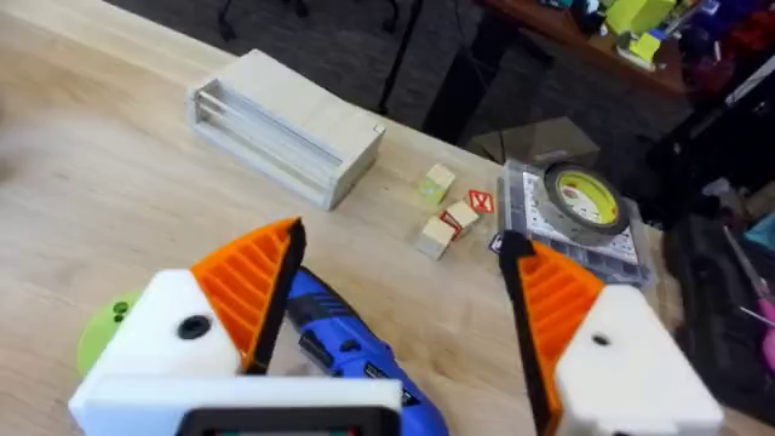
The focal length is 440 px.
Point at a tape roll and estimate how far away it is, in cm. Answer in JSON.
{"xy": [583, 207], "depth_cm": 55.4}
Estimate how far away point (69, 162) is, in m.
0.42
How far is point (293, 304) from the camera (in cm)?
37.6
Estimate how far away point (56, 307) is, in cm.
34.6
